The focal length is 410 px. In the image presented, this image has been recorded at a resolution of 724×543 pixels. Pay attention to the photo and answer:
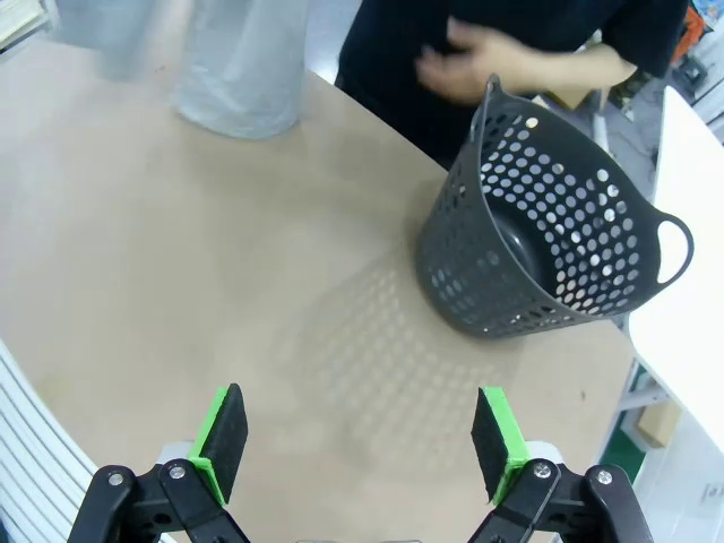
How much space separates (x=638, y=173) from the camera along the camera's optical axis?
2.101m

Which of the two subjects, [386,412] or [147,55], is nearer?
[386,412]

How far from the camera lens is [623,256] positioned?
0.404 m

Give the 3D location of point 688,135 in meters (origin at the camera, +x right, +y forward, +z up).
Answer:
(1.048, 0.956, 0.471)

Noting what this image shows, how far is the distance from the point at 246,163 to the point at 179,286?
0.604ft

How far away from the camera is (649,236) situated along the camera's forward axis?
37.0cm

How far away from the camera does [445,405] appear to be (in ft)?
1.496

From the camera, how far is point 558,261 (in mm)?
514

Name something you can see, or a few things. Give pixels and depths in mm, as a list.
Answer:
- basket (544, 227): 524 mm

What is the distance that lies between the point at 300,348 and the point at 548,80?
448mm

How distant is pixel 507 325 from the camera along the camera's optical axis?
40.9cm

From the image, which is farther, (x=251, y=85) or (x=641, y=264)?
(x=251, y=85)

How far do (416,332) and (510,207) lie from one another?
226 mm

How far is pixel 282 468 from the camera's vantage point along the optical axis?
390mm

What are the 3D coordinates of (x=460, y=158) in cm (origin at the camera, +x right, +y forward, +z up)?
(8.9, 35.3, 11.1)

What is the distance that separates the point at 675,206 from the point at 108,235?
1119 mm

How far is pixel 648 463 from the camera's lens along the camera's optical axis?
1.238 m

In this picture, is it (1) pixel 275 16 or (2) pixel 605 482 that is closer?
(2) pixel 605 482
